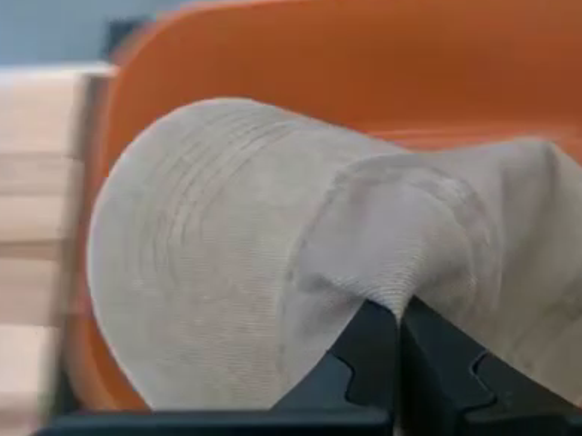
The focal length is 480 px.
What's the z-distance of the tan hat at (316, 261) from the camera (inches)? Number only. 4.6
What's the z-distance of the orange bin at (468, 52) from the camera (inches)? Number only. 8.5
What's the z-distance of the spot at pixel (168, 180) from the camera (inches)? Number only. 5.7
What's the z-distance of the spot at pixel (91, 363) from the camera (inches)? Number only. 7.9
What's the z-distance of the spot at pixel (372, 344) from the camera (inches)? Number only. 3.0
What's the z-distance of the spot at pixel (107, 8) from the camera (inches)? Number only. 53.3
